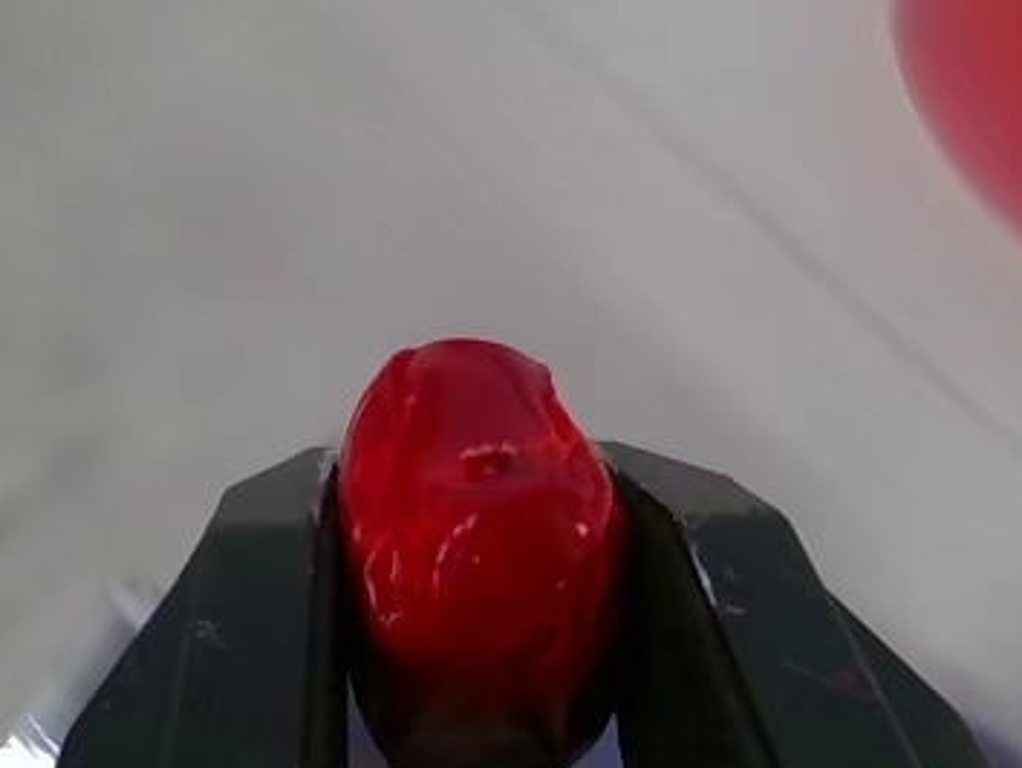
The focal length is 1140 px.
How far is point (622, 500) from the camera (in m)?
0.081
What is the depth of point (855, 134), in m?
0.321
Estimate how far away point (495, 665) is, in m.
0.074
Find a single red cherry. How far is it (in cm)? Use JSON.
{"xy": [477, 503], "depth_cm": 7.3}
